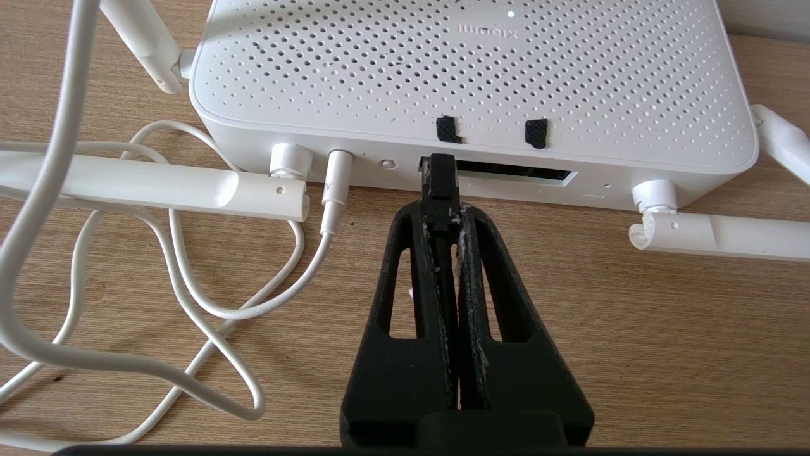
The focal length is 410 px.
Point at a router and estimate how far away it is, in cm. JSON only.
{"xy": [475, 76], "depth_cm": 14.2}
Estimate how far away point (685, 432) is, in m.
0.143
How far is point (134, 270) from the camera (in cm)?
14.4
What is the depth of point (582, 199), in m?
0.164
